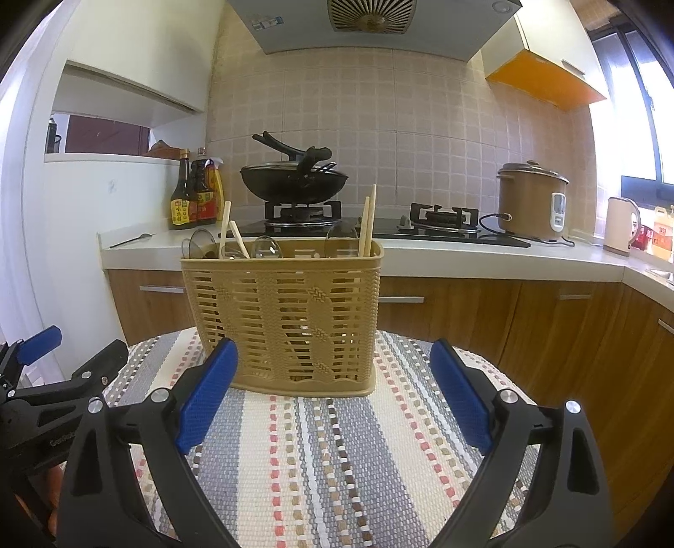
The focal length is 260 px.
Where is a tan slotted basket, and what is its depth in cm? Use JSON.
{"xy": [287, 316], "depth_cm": 21.5}
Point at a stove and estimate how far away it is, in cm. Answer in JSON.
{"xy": [303, 215], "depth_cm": 68.6}
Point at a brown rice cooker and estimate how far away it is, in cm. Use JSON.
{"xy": [533, 202], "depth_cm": 60.8}
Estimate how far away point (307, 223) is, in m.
0.666
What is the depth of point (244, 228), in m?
0.610
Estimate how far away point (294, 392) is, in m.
0.243
